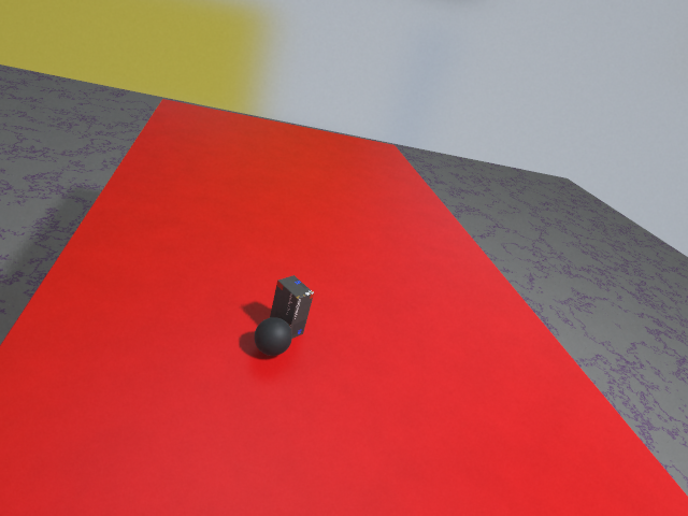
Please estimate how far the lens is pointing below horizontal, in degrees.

~30°

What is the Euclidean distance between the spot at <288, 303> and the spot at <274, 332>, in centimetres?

~5.8 cm

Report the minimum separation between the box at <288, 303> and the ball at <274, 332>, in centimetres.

~0.7 cm

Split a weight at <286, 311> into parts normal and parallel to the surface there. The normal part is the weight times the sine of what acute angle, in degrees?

~0°

